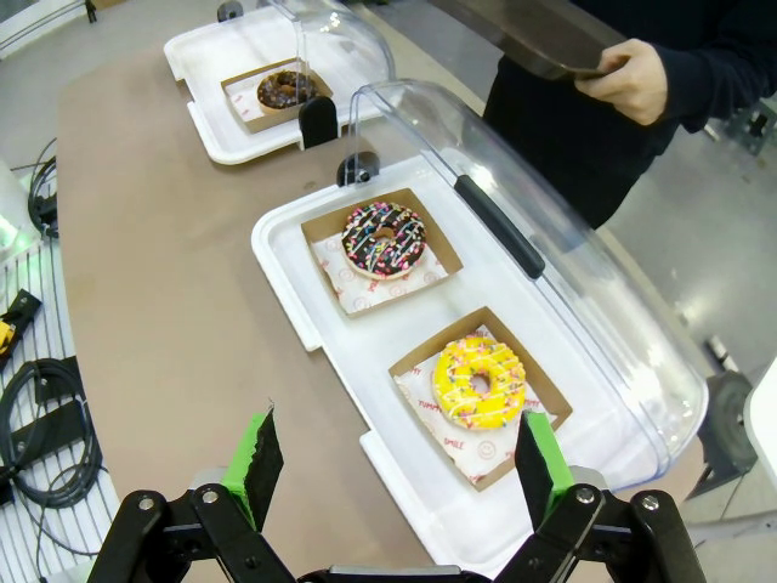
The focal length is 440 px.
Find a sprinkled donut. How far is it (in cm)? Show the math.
Pixel: (384, 236)
Endpoints: (342, 240), (425, 240)
Apparent span = 425 - 342 = 83 px
Real span: about 9.0 cm
Depth = focal length * real span / apparent span = 440 * 9.0 / 83 = 47.7 cm
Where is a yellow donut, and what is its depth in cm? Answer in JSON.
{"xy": [470, 357], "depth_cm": 41.9}
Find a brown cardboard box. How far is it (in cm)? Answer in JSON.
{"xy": [549, 394], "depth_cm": 41.7}
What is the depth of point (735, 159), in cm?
221.9
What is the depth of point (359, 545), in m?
0.363
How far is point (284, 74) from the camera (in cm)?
61.9
